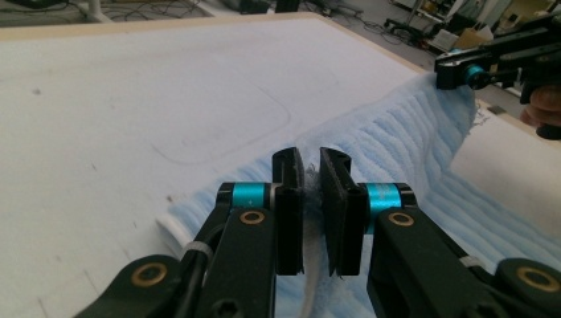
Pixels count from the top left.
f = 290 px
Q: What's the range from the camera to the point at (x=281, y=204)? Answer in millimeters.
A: Approximately 79 mm.
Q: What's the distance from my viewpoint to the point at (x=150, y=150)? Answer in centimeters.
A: Approximately 22.0 cm.
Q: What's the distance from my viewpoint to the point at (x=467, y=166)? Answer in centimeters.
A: Approximately 32.6 cm.
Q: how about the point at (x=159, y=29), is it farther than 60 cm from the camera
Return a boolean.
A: False
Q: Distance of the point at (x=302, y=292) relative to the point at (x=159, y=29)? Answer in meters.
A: Approximately 0.370 m.
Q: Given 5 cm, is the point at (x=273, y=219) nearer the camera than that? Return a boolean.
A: False
